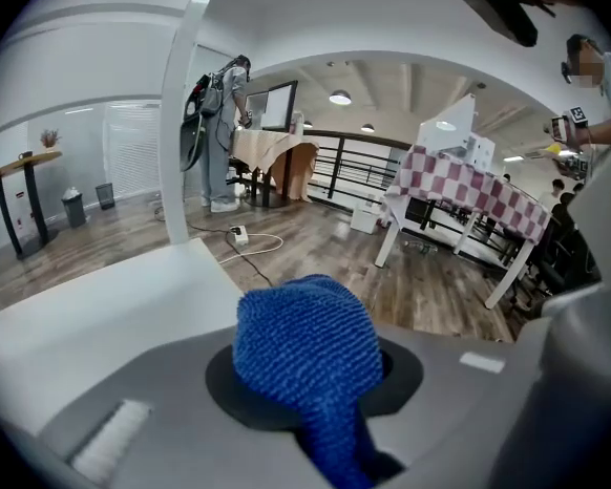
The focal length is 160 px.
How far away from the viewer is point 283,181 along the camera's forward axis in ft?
6.316

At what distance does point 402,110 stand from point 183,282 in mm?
6962

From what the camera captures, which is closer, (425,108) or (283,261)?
(283,261)

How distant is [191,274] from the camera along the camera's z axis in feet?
0.484

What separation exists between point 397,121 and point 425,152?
6.038m

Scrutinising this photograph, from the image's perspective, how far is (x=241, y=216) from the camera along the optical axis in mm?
1354

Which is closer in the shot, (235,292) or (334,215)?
(235,292)

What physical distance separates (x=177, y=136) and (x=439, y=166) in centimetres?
97.4

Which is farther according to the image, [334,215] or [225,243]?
[334,215]

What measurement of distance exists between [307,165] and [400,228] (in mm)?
1486

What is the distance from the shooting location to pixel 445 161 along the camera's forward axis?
56.8 cm

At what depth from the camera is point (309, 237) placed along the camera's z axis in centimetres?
119.8

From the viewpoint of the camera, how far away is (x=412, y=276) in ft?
3.088

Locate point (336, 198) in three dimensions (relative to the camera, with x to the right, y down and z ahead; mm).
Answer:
(432, -641, 2135)

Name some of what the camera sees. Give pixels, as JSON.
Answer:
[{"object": "checked cover", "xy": [466, 187]}]

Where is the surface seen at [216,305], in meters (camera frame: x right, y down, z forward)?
(-0.077, 0.054, 0.124)

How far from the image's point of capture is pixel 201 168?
1.215 meters

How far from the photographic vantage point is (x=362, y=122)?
485.2 cm
